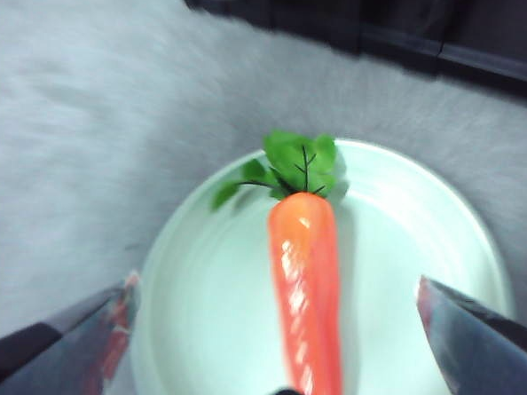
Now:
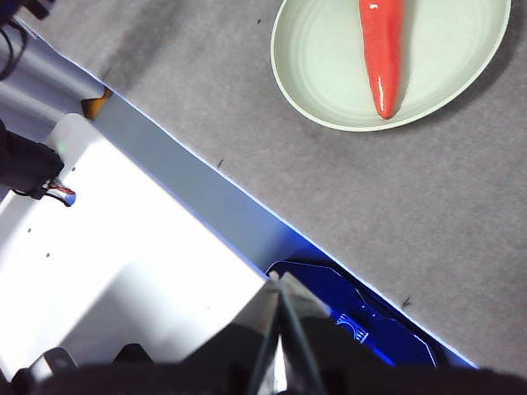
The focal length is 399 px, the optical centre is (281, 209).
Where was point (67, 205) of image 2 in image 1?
out of view
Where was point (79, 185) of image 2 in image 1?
out of view
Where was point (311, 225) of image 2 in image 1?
out of view
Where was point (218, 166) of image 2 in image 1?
out of view
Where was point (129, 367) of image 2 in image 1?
on the gripper
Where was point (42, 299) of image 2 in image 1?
out of view
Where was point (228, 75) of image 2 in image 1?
hidden
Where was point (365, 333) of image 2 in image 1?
out of view
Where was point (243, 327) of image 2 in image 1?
on the gripper
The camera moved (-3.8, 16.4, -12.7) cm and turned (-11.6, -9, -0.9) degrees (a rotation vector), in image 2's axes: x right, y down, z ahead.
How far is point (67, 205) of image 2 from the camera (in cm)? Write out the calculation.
In image 1: out of view, so can't triangulate
Depth by eye ~ 46.6 cm
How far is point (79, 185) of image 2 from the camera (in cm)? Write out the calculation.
In image 1: out of view, so can't triangulate
Depth by eye ~ 46.7 cm
